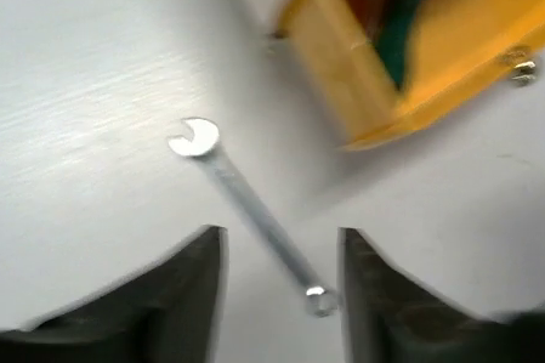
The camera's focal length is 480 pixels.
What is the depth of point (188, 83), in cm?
36.4
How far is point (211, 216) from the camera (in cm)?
36.5
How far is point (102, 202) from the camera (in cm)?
34.4
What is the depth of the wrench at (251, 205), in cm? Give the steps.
Real span ~ 17.8 cm
Edges: (191, 135), (337, 305)
Span in pixels = sqrt((337 - 191)**2 + (305 - 135)**2) = 224 px
Distance = focal length * real span / span in pixels = 480 * 17.8 / 224 = 38.1 cm
